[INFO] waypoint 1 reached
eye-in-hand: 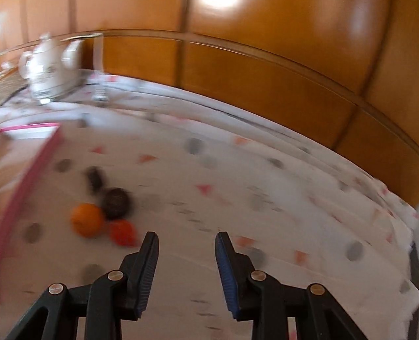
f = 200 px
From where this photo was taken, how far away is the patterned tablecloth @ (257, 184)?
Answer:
The camera is 311 mm from the patterned tablecloth @ (257, 184).
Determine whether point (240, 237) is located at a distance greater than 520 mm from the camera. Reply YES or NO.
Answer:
NO.
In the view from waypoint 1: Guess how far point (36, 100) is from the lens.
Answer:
Roughly 398 mm.
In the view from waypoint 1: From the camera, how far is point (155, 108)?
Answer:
Looks like 401 mm.
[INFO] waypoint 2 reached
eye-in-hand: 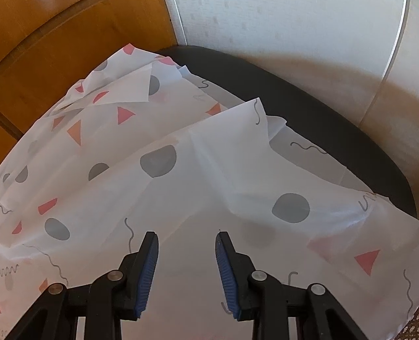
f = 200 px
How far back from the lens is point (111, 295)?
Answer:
57 mm.
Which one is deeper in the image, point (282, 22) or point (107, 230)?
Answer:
That's point (282, 22).
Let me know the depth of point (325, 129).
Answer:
About 218 mm.
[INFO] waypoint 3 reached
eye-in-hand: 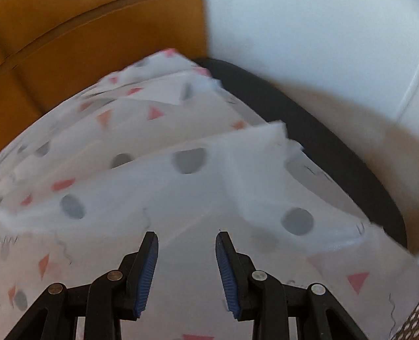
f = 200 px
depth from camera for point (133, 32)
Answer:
I'd say 293 mm.
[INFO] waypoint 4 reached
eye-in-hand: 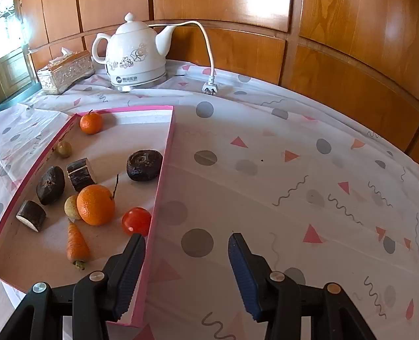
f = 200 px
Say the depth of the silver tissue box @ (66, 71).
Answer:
Maybe 454 mm.
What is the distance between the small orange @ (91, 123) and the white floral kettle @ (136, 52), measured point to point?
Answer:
It comes to 212 mm.
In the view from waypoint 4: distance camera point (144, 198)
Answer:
Close to 211 mm.
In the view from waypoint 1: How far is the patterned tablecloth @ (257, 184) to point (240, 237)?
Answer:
Estimated: 99 mm.
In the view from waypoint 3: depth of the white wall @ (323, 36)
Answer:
Roughly 211 mm.
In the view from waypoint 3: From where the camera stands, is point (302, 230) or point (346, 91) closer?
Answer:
Point (302, 230) sits closer.
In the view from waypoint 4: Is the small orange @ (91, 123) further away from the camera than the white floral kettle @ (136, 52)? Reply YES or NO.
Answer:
NO.
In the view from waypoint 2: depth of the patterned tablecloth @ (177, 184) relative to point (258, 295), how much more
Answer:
95 mm.
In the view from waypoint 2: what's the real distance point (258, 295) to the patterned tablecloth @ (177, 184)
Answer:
Around 112 mm.
